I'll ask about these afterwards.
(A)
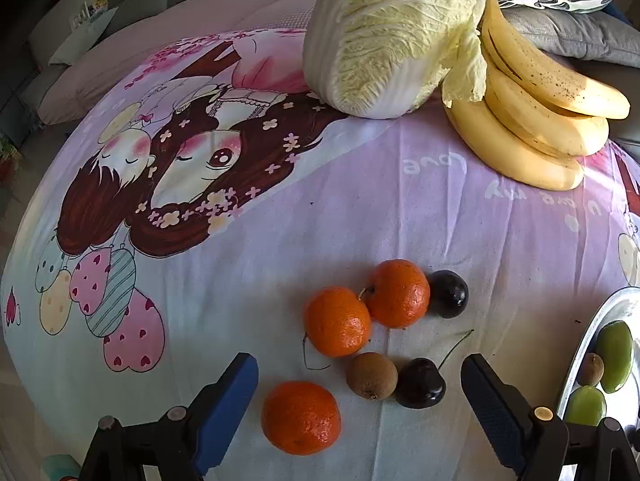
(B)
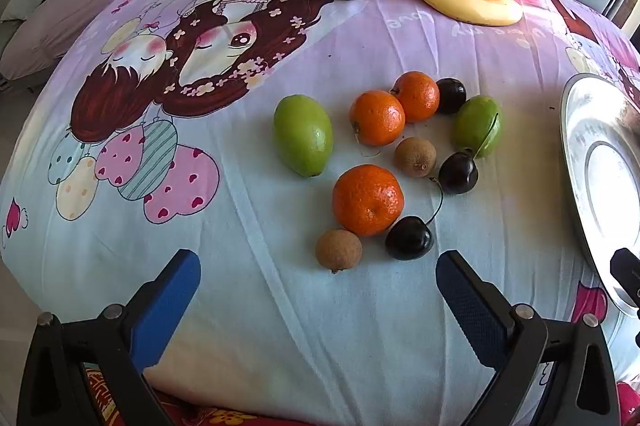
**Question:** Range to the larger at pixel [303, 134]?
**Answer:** around 0.164 metres

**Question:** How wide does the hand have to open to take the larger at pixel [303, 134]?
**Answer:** around 0.036 metres

